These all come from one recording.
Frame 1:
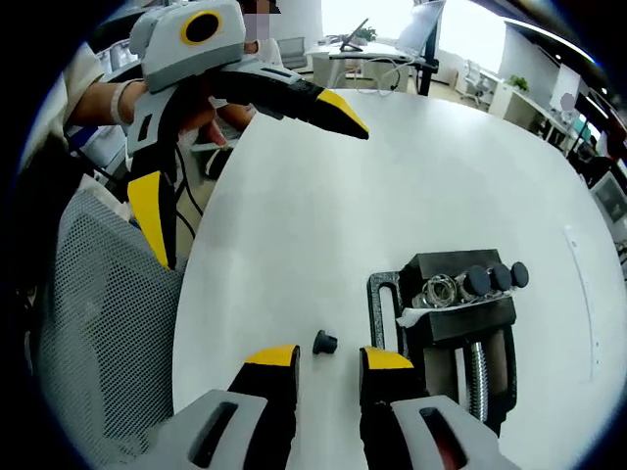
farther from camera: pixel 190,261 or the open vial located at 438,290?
pixel 190,261
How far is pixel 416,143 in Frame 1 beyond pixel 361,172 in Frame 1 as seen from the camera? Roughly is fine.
I'd say 0.04 metres.
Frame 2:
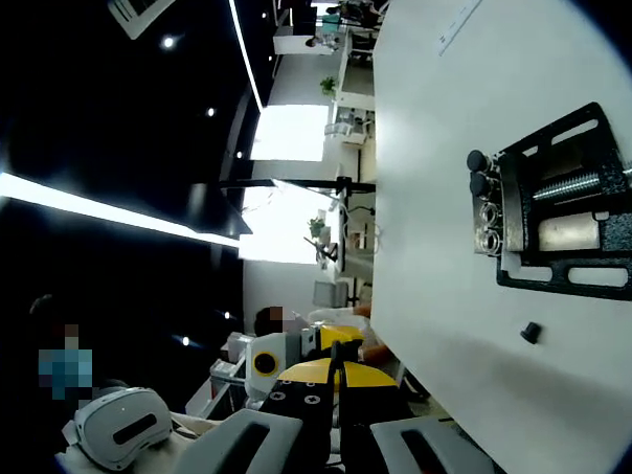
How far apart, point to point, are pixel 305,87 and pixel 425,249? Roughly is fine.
roughly 5.20 metres
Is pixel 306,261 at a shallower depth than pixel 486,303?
no
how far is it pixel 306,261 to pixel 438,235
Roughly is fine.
My estimate is 4.06 metres.
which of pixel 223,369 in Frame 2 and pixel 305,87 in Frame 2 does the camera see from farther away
Pixel 305,87 in Frame 2, by depth.
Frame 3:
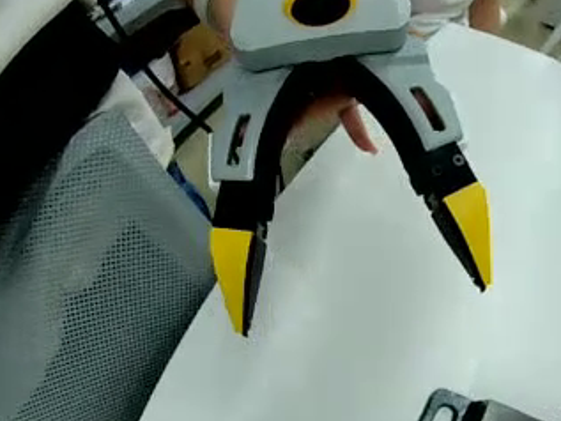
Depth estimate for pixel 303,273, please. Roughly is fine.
The depth is 0.28 metres.
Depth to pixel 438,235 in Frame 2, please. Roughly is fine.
0.29 metres from the camera.
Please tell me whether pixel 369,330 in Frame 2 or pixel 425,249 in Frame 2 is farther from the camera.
I'd go with pixel 369,330 in Frame 2.
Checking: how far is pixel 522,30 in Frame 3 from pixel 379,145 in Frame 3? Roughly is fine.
Roughly 2.58 metres in a straight line.
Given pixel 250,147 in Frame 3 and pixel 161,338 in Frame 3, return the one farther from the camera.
Pixel 161,338 in Frame 3 is further.
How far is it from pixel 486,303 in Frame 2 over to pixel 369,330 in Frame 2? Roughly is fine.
I get 0.79 metres.
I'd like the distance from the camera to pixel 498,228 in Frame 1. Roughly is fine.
It's about 0.18 metres away.
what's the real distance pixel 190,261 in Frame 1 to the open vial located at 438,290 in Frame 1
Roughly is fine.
About 0.22 metres apart.
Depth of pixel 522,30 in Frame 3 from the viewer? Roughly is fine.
Close to 2.04 metres.
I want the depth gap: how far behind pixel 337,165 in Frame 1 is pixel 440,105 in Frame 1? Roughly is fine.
Roughly 0.14 metres farther from the camera.
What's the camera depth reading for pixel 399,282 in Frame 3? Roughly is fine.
It's 0.26 metres away.
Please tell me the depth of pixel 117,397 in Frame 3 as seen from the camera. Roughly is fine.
It's roughly 0.27 metres from the lens.
